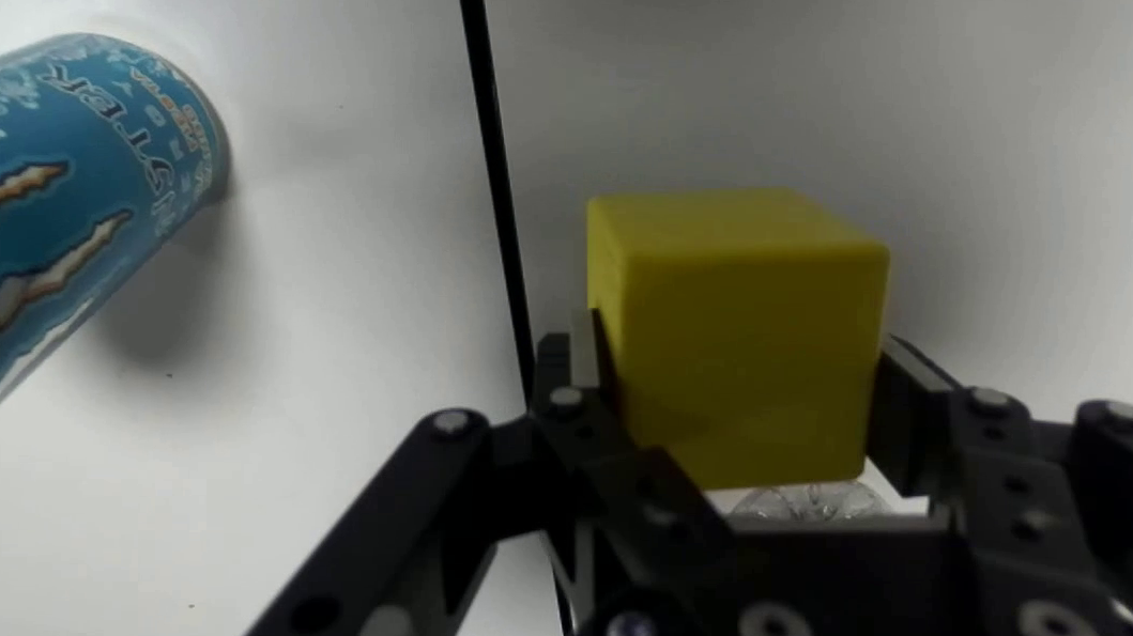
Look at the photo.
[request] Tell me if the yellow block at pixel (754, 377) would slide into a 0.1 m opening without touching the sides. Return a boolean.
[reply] true
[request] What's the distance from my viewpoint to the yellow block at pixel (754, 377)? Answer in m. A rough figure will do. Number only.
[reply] 0.14
